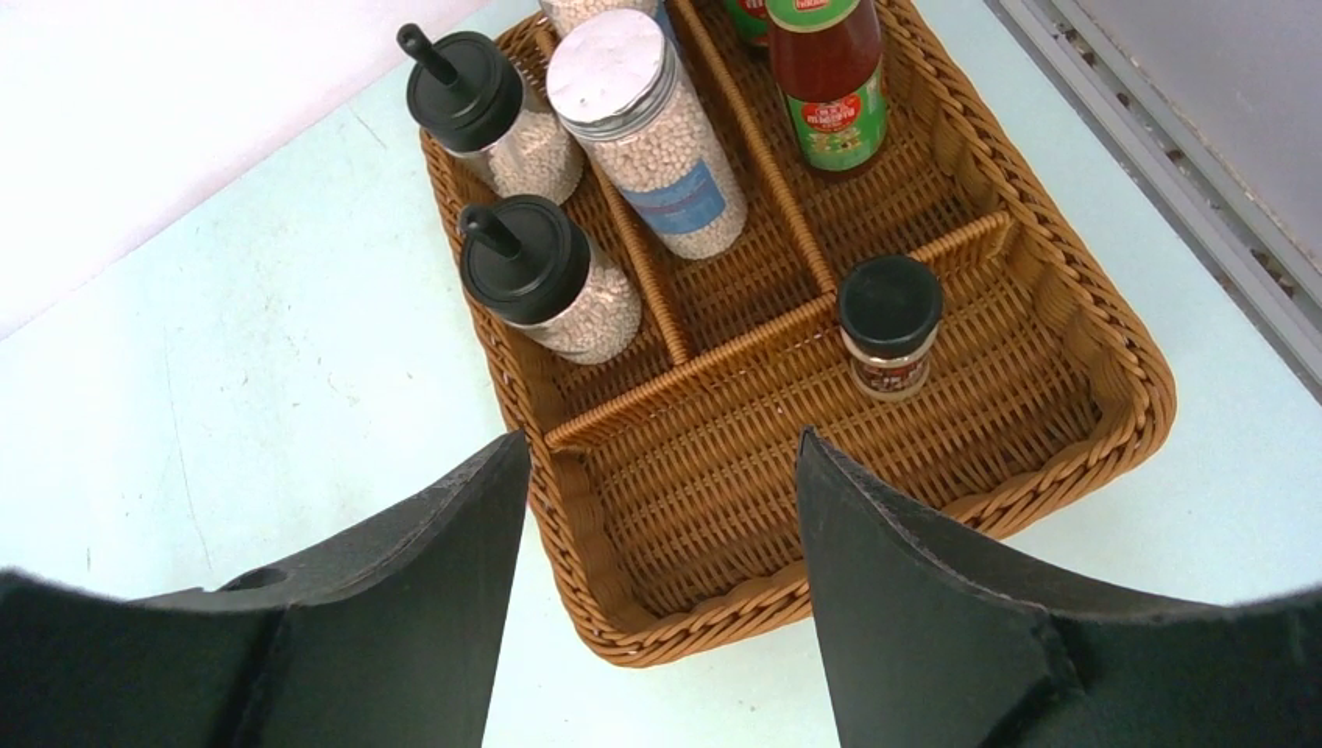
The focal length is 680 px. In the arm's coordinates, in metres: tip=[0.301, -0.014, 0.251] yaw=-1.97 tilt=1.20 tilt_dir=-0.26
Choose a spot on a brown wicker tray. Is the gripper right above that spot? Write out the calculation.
Brown wicker tray: pixel (663, 427)
Where the gripper would land: (812, 518)
Error right in the image ≈ -0.084 m
Error up in the image ≈ 0.056 m
Image right, in the arm's axes = (cos(yaw), sin(yaw)) = (cos(-1.97), sin(-1.97)) = (-0.389, -0.921)
Image up, in the arm's axes = (-sin(yaw), cos(yaw)) = (0.921, -0.389)
Move = error right · image right + error up · image up = -0.084 · (-0.389, -0.921) + 0.056 · (0.921, -0.389) = (0.084, 0.056) m
Target = tip + move = (0.301, -0.014) + (0.084, 0.056) = (0.385, 0.042) m
Length of the move = √(0.084² + 0.056²) = 0.101 m
Lined up (within 0.02 m)? 0.101 ≥ 0.02, so no
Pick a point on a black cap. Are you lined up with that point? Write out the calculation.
Black cap: pixel (887, 299)
Where the gripper would land: (812, 518)
Error right in the image ≈ 0.050 m
Error up in the image ≈ 0.077 m
Image right, in the arm's axes = (cos(yaw), sin(yaw)) = (cos(-1.97), sin(-1.97)) = (-0.389, -0.921)
Image up, in the arm's axes = (-sin(yaw), cos(yaw)) = (0.921, -0.389)
Move = error right · image right + error up · image up = 0.050 · (-0.389, -0.921) + 0.077 · (0.921, -0.389) = (0.051, -0.076) m
Target = tip + move = (0.301, -0.014) + (0.051, -0.076) = (0.352, -0.090) m
Length of the move = √(0.051² + (-0.076)²) = 0.092 m
Lined up (within 0.02 m)? 0.092 ≥ 0.02, so no
